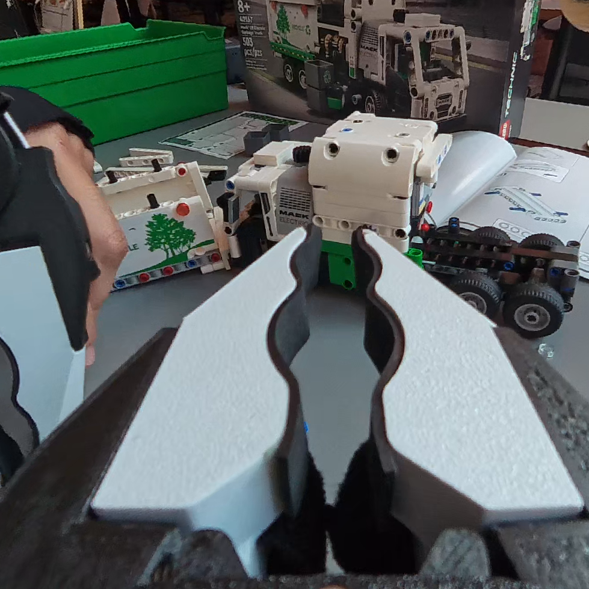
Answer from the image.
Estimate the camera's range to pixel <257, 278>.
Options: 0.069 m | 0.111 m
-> 0.111 m
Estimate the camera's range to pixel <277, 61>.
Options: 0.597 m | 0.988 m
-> 0.597 m
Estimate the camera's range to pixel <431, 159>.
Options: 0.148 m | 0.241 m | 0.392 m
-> 0.241 m
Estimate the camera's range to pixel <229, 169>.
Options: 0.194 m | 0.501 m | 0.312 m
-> 0.501 m
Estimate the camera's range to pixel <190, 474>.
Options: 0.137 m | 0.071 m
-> 0.071 m
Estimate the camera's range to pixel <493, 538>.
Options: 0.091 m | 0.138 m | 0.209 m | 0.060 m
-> 0.060 m
